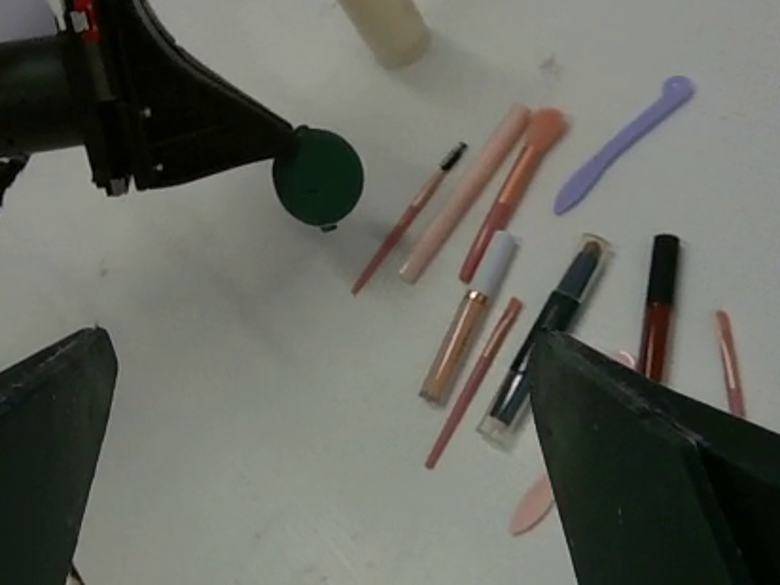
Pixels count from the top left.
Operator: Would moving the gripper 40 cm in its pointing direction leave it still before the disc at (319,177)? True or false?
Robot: False
